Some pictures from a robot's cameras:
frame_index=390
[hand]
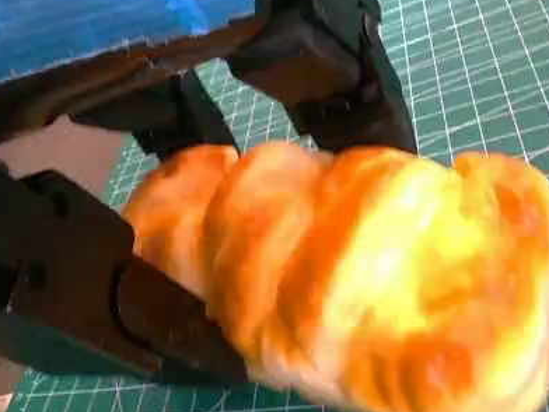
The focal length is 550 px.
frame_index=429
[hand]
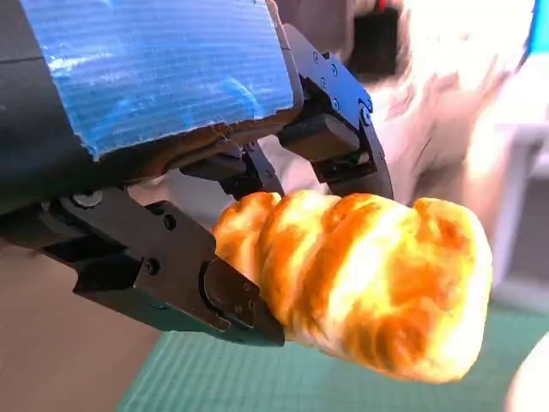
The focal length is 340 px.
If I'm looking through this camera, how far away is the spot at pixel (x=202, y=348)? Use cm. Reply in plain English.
The camera is separated from the spot at pixel (x=202, y=348) by 28.9 centimeters.

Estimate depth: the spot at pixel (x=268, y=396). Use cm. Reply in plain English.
Along the camera's viewing axis, the spot at pixel (x=268, y=396) is 24.3 centimeters out.

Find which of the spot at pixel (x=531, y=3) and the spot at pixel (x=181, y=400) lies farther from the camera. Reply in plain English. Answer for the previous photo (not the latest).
Between the spot at pixel (x=531, y=3) and the spot at pixel (x=181, y=400), the greater distance from the camera belongs to the spot at pixel (x=531, y=3).

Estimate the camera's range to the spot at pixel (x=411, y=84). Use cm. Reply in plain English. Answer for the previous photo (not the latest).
The spot at pixel (x=411, y=84) sits 20.7 centimeters from the camera.

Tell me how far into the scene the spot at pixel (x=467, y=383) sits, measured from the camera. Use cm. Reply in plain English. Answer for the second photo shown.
The camera is separated from the spot at pixel (x=467, y=383) by 23.9 centimeters.

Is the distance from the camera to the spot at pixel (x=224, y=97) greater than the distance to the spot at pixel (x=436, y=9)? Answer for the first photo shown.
Yes

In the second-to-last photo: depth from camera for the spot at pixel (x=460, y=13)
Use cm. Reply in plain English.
The depth at the spot at pixel (x=460, y=13) is 22.3 centimeters.

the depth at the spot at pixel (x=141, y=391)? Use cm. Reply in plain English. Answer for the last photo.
Along the camera's viewing axis, the spot at pixel (x=141, y=391) is 25.4 centimeters out.

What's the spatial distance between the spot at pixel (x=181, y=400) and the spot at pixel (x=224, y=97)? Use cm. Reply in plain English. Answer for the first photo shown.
A string stretched from the spot at pixel (x=181, y=400) to the spot at pixel (x=224, y=97) would measure 15.4 centimeters.

